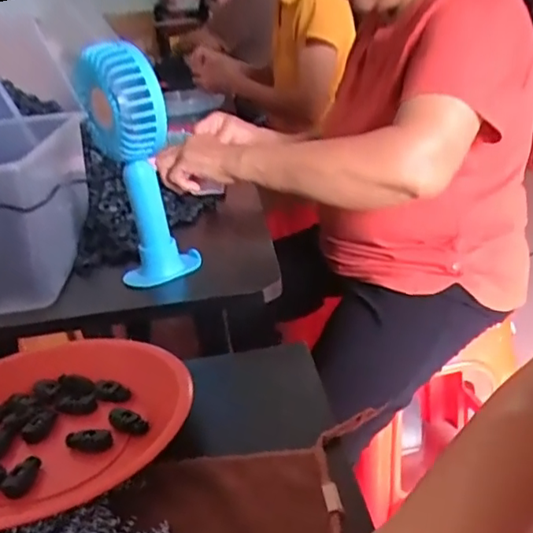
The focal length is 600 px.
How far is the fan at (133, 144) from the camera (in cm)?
60.4
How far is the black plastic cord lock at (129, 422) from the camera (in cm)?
40.0
